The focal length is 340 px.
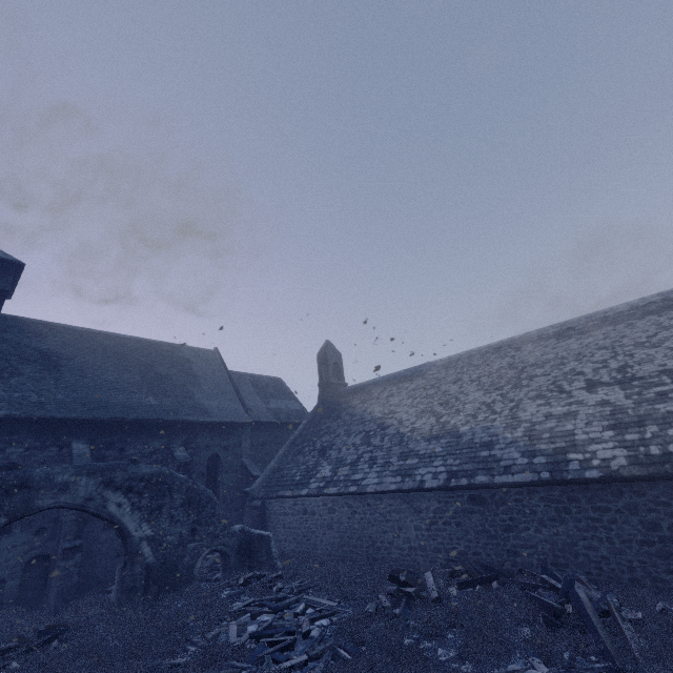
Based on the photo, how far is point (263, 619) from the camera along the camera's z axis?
9492 mm

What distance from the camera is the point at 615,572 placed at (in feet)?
27.8

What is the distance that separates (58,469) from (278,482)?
10001mm

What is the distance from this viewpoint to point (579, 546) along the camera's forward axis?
29.6ft

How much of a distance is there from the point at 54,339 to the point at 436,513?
824 inches

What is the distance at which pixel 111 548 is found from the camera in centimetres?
1473

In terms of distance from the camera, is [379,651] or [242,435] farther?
[242,435]

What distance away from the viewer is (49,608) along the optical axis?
12188mm

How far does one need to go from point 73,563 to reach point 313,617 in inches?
392

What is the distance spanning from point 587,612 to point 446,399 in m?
9.41

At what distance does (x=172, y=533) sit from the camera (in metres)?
12.6

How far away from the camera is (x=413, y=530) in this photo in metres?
12.2

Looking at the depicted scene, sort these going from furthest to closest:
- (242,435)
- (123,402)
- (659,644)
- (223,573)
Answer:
(242,435)
(123,402)
(223,573)
(659,644)

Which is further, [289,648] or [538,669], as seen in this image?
[289,648]

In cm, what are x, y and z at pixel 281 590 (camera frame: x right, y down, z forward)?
(-186, 854, 1131)

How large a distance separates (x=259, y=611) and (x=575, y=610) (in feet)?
26.8

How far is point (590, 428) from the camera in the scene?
10273 mm

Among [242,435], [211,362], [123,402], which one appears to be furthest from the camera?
[211,362]

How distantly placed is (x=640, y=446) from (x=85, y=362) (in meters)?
23.6

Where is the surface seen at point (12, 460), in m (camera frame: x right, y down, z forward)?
(-12.91, 4.92, 13.39)

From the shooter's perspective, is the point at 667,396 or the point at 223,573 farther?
the point at 223,573

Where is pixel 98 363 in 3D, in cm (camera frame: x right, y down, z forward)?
(-1319, 149, 1864)

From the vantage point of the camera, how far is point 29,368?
15961mm
